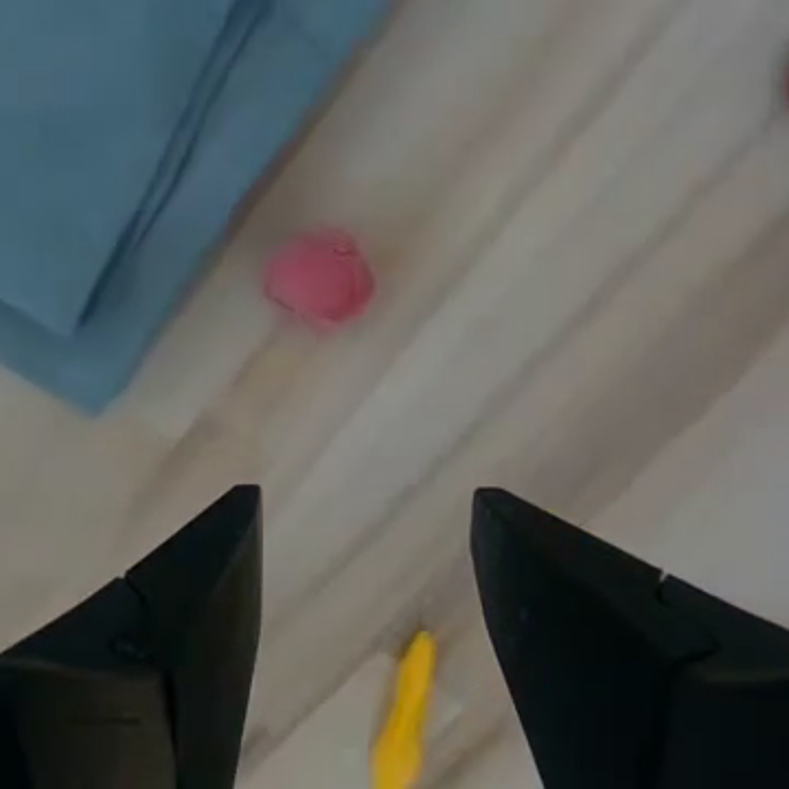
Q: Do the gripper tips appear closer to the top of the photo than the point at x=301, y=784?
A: Yes.
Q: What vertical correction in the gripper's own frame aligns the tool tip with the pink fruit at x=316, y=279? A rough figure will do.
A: 1in up.
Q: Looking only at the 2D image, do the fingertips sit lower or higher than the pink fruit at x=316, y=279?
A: Lower.
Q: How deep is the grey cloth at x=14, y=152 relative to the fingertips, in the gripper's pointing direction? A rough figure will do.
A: ~3in.
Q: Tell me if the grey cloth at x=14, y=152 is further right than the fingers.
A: No.
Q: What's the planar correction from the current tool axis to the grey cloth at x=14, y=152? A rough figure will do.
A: 3in to the left and 2in up.
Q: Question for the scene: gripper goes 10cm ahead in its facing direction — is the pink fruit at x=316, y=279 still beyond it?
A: No.
